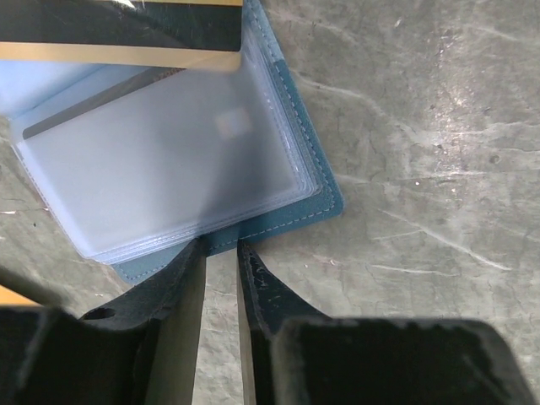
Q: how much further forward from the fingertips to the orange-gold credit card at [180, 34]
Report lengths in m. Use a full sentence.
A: Ignoring sideways offset, the orange-gold credit card at [180, 34] is ahead of the fingertips along the approach axis by 0.024 m.
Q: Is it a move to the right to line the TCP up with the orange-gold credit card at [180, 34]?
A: No
